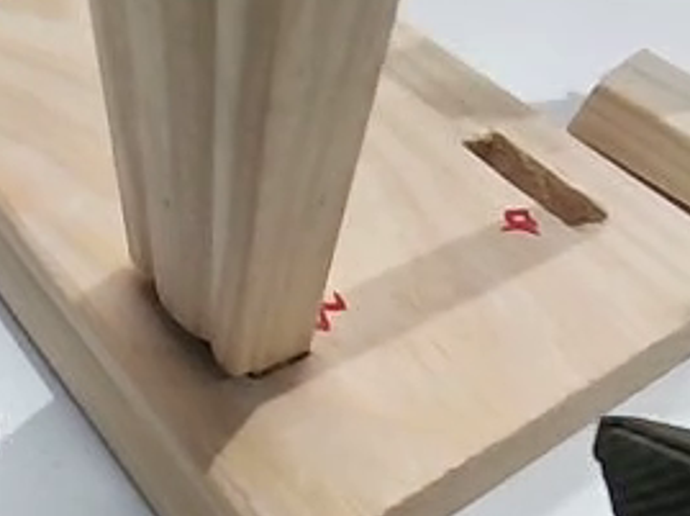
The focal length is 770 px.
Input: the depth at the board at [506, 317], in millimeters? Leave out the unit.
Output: 145
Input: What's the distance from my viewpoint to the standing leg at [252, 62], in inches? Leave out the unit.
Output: 3
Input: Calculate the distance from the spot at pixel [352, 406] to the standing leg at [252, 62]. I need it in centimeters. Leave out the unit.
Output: 7
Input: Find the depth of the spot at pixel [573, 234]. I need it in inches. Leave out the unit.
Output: 7
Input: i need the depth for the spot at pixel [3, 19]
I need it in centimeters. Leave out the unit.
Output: 19
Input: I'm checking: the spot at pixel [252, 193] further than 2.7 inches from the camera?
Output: Yes.
